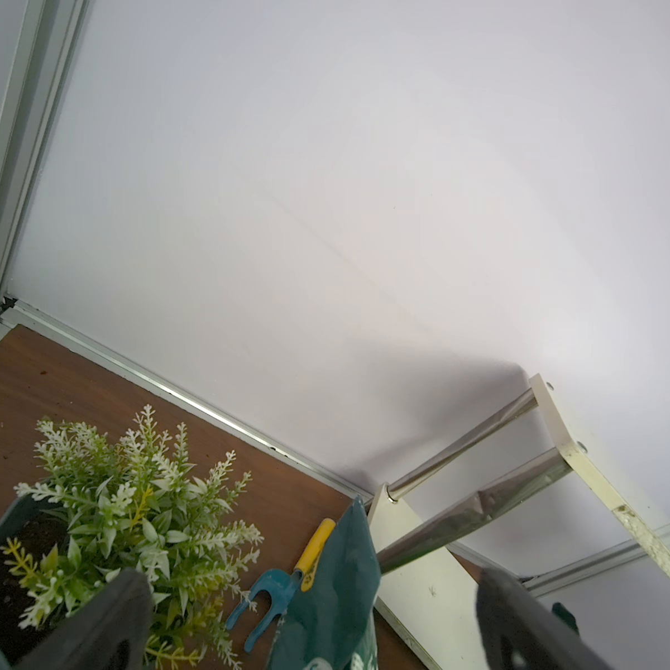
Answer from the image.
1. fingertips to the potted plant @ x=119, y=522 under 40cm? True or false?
True
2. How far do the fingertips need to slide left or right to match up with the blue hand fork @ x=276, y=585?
Left: 4cm
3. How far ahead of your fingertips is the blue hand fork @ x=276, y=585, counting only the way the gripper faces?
21cm
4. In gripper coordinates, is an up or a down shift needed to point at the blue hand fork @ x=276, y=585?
Down
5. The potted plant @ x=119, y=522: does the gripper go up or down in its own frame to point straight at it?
Down
